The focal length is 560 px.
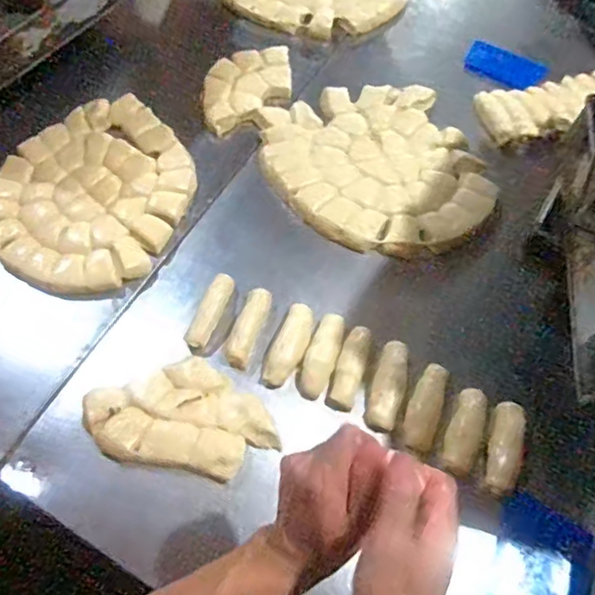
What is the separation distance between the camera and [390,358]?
666 millimetres

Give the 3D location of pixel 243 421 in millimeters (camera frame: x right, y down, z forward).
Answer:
(-61, 140, 618)

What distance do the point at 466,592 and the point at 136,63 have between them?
999 millimetres

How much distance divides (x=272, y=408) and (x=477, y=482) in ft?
0.769

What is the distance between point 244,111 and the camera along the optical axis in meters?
0.869

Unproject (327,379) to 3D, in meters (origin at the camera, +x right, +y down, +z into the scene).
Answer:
(0.033, 0.096, 0.652)

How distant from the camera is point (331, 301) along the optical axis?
28.98 inches

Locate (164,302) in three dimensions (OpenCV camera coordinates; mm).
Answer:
(-175, 7, 710)

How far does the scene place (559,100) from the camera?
910 mm

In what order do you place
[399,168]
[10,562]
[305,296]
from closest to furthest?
1. [10,562]
2. [305,296]
3. [399,168]

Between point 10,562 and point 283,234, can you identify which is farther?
point 283,234

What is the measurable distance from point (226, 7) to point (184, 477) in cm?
87.2

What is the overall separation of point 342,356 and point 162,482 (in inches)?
9.82

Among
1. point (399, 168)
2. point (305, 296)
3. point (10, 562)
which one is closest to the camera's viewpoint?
point (10, 562)

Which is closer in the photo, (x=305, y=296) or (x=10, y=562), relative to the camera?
(x=10, y=562)

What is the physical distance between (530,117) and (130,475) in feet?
2.505

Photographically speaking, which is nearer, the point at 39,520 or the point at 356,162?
the point at 39,520

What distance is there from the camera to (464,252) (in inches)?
29.25

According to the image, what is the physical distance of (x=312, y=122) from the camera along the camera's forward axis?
86.5 cm

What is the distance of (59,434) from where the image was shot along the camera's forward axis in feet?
2.010

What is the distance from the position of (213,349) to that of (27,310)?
1.098 feet

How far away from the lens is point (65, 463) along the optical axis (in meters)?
0.600

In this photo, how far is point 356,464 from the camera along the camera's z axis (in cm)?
36.9
